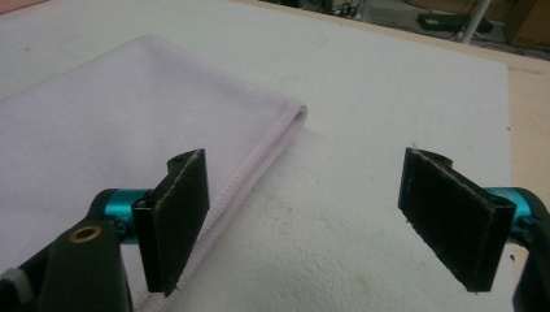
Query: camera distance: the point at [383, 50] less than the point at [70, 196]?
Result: no
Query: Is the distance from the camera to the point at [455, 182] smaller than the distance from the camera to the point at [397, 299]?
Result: yes
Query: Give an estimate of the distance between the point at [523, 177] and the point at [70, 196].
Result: approx. 31.2 cm
